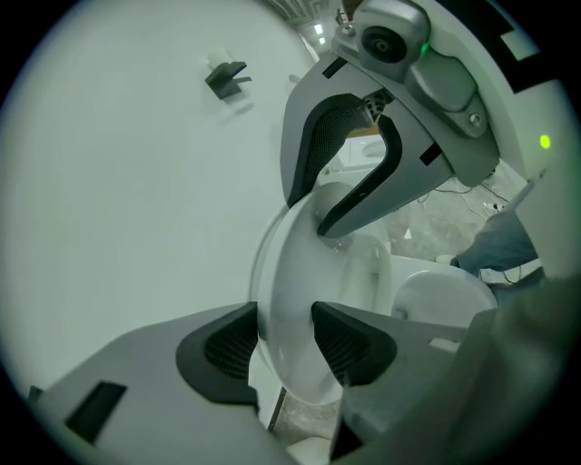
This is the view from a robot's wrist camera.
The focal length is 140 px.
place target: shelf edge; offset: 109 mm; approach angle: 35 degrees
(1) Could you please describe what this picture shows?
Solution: A fisheye view shows two robot grippers around a smooth white, rounded object beside a large white surface, with part of a person's leg visible on the right.
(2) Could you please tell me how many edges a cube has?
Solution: Twelve edges
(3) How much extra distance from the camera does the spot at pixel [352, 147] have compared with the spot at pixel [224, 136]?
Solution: about 36cm
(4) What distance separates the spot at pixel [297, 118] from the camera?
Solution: about 7cm
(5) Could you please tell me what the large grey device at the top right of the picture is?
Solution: A robot gripper
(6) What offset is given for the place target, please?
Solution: The offset given is 109 mm.
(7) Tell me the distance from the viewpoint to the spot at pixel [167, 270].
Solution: about 25cm
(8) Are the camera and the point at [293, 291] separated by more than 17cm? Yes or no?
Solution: no
